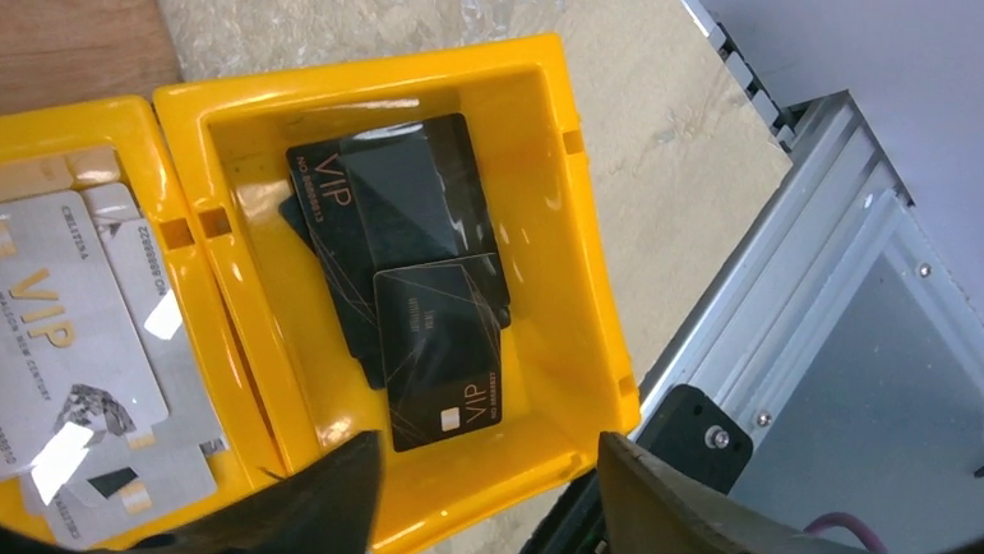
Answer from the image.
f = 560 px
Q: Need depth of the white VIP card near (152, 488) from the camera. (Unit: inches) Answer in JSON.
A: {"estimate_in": 8.0}
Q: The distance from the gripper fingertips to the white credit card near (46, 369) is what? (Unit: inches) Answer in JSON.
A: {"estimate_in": 5.9}
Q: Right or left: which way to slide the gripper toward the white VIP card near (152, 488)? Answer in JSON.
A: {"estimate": "left"}
